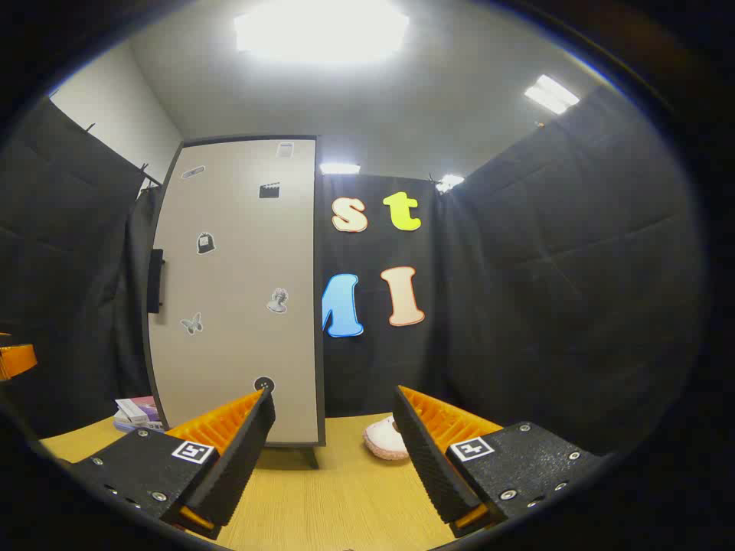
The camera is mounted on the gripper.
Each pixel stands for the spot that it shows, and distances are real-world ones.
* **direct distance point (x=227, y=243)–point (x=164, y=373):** 0.355 m.
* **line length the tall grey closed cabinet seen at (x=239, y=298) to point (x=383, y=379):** 0.882 m.
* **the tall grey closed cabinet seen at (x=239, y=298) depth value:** 0.420 m.
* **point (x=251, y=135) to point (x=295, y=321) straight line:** 0.542 m.
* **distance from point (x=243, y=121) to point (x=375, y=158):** 1.599 m.
